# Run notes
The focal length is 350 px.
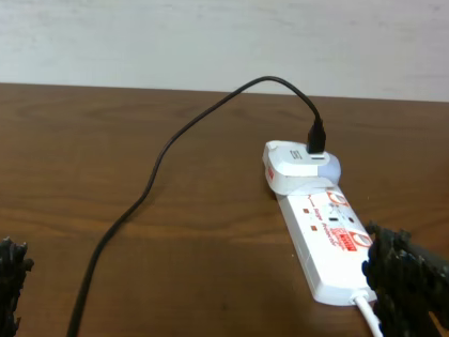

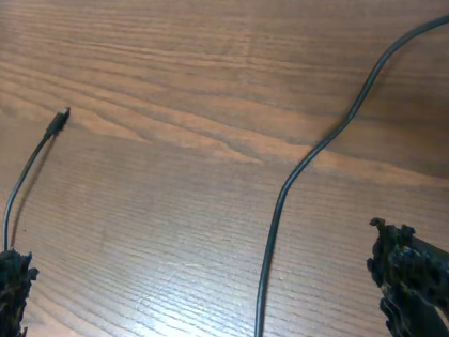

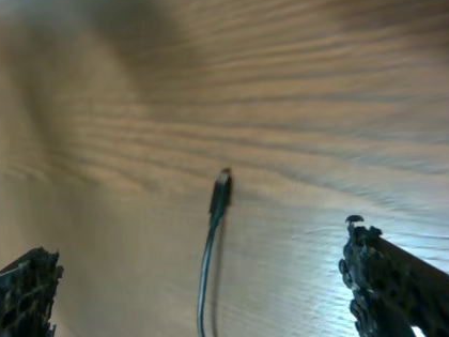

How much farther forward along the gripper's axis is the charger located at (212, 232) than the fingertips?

12.0 cm

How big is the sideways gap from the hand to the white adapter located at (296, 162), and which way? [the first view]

10.3 cm right

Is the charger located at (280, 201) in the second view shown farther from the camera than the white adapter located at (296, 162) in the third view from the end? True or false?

false

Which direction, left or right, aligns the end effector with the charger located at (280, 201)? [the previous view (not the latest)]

right

